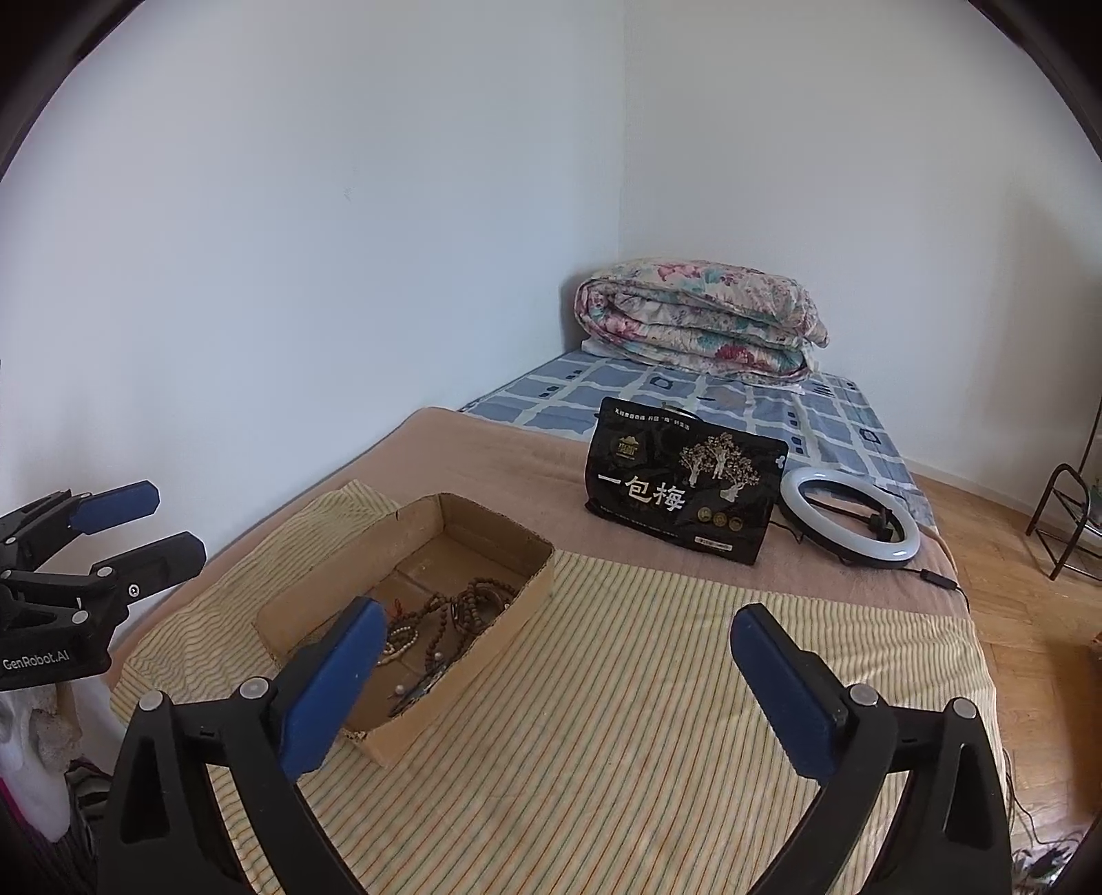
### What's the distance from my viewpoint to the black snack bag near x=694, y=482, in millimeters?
478 mm

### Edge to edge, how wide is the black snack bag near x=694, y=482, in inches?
5.9 in

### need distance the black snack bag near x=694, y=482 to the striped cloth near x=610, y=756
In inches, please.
12.5 in

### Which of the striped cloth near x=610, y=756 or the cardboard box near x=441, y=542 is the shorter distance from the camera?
The striped cloth

